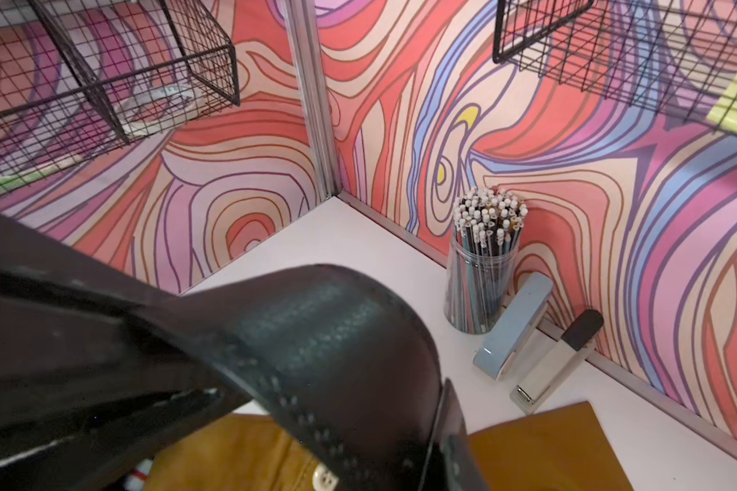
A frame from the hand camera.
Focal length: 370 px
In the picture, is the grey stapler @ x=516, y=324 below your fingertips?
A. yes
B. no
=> B. no
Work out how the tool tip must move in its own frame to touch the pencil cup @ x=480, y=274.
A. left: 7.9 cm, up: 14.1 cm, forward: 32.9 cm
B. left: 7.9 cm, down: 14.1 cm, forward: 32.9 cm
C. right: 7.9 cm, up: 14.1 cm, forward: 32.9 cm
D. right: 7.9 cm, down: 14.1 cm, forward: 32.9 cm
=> D. right: 7.9 cm, down: 14.1 cm, forward: 32.9 cm
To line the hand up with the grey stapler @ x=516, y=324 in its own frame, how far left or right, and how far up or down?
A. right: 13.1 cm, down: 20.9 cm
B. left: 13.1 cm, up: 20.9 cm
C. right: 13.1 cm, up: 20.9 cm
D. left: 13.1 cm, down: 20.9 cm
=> A. right: 13.1 cm, down: 20.9 cm
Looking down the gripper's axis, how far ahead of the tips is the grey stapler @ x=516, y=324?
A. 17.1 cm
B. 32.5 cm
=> B. 32.5 cm
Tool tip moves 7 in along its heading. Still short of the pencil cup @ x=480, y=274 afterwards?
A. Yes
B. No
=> A. Yes
